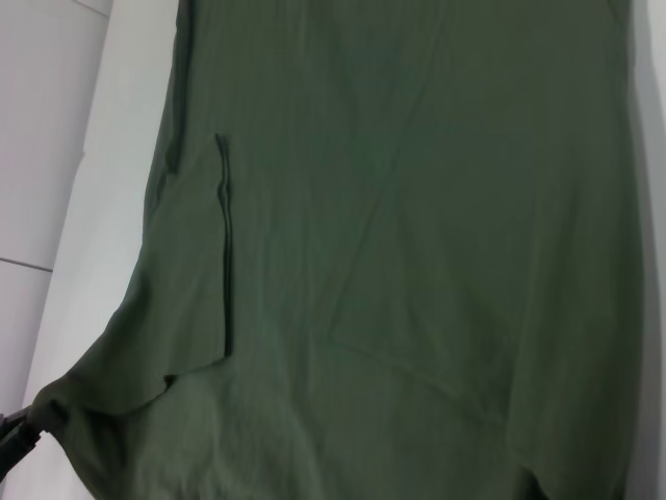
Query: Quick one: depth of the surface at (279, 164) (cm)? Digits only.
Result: 41.4
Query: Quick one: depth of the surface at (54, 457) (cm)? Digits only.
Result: 66.1
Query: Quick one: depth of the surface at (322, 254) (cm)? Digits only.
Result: 35.3
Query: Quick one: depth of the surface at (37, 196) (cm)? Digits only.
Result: 86.4
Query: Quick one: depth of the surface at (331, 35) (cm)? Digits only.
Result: 40.2
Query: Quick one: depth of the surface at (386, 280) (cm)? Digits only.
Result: 30.7
